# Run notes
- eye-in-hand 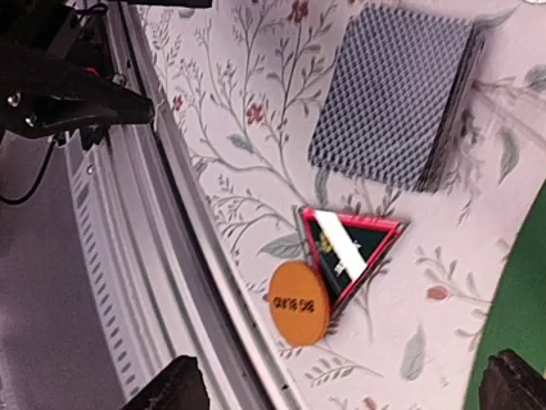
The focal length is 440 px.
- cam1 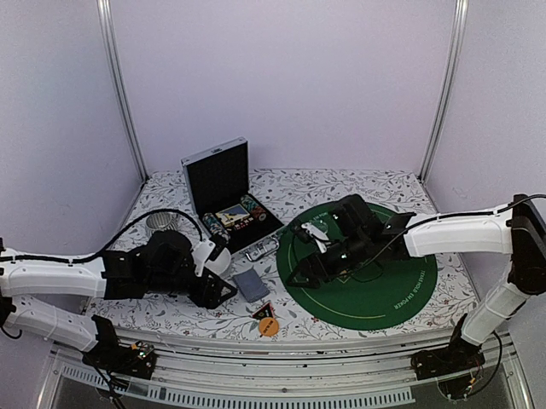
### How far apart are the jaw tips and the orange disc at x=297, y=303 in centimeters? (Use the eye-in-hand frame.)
13.9 centimetres.

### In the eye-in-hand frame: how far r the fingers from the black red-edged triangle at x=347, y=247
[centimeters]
13.2 centimetres.

